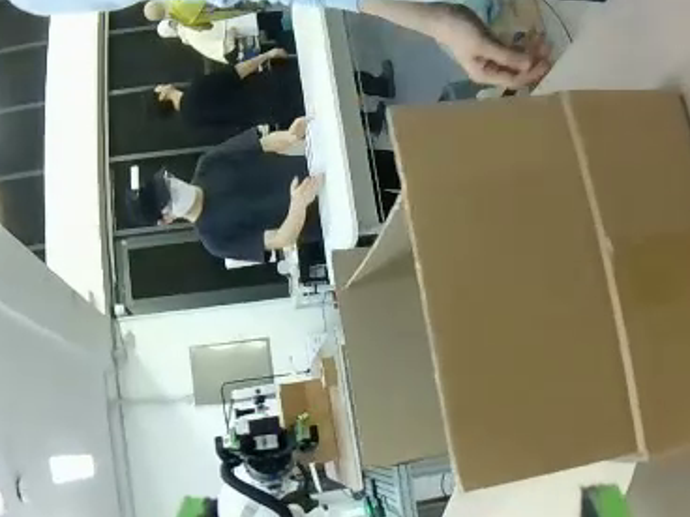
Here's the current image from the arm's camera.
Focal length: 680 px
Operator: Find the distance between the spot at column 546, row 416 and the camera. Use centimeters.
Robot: 40.0 centimeters.
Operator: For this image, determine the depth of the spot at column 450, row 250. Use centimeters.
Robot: 42.2 centimeters.
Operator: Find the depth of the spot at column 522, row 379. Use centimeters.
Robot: 40.5 centimeters.
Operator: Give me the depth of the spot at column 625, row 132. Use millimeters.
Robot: 447 millimeters.
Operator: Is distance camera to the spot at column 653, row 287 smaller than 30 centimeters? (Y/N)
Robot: N.
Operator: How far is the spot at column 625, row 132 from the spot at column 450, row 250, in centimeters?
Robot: 15.7 centimeters.
